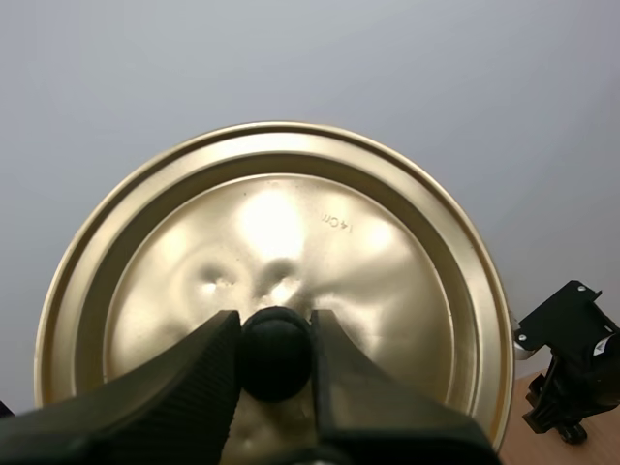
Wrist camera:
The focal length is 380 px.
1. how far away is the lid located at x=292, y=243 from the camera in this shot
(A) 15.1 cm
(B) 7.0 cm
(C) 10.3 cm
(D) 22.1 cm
A
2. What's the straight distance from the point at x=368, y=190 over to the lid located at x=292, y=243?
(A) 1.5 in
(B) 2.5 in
A
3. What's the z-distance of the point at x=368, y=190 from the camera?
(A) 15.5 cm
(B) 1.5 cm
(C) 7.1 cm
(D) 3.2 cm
A
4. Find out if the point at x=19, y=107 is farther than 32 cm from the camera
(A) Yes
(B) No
A
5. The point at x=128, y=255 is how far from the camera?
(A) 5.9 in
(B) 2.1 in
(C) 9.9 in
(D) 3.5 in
A
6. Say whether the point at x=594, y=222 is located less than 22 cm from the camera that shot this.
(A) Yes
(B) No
B
